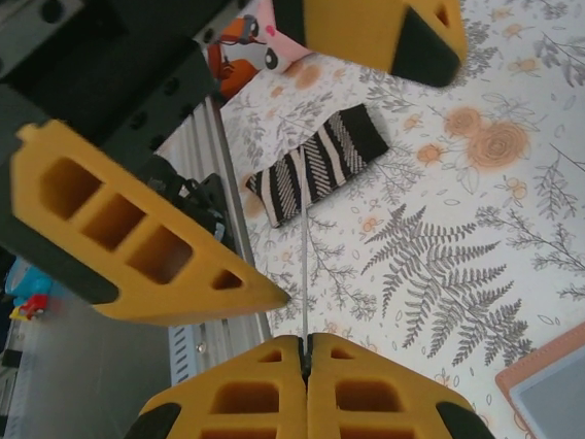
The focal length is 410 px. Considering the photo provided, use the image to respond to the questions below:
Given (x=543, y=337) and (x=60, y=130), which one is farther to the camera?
(x=543, y=337)

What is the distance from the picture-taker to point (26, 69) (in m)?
0.110

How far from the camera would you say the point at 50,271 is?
0.081m

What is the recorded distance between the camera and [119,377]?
1.671 ft

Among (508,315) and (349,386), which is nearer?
(349,386)

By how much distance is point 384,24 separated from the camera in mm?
116

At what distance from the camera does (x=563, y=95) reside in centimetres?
29.7

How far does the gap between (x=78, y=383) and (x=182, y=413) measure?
60.6 cm

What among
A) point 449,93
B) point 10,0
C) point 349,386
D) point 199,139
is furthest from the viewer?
point 199,139

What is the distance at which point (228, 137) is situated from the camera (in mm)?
591

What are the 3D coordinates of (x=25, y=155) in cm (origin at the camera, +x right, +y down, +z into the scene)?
(-5.3, -1.3, 8.1)

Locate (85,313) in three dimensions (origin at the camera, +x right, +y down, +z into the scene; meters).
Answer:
(-0.319, 0.145, 0.638)

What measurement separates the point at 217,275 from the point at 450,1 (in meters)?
0.096

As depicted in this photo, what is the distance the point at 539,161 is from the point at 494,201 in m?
0.042

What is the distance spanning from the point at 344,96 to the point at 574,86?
0.230 metres

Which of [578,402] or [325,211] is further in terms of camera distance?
[325,211]

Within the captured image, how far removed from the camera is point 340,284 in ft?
1.171

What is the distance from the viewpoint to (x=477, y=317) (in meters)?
0.273

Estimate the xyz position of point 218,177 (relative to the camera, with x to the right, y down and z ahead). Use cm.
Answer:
(-9.9, -5.7, 55.1)

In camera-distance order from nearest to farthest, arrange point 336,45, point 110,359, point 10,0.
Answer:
point 10,0, point 336,45, point 110,359

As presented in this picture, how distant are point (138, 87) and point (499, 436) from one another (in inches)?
10.48

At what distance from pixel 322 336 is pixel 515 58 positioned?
13.81 inches

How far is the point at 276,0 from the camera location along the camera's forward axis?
0.469ft
